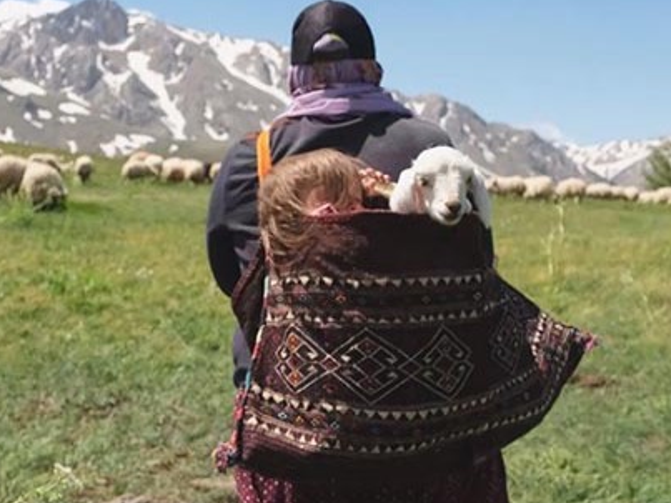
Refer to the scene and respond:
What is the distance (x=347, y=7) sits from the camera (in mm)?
3294

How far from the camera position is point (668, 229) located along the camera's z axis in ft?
94.8

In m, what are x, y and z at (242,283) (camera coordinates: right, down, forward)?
(-0.27, 0.09, 3.08)

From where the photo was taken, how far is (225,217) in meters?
3.33

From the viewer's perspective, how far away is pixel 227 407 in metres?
8.97

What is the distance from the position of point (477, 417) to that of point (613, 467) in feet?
15.9

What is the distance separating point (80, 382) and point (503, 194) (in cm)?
3704

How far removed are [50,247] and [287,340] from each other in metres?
15.2

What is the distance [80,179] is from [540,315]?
3783 centimetres

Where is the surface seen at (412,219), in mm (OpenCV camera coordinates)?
(205, -87, 2847)

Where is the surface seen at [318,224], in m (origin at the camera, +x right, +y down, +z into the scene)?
(-0.04, -0.07, 2.85)

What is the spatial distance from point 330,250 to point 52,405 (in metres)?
6.67

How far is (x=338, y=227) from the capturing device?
2.83m

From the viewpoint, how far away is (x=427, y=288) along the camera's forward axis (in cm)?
286

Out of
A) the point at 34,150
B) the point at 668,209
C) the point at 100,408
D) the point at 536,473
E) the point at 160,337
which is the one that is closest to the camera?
the point at 536,473

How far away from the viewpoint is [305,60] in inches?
130

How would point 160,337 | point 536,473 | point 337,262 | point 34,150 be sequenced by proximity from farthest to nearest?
point 34,150 > point 160,337 > point 536,473 > point 337,262

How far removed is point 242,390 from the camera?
3.11 metres

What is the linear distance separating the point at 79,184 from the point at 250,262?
35294 mm

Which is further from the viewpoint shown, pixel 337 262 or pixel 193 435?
pixel 193 435

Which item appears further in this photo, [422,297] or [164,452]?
[164,452]

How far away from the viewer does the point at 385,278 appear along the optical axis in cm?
283
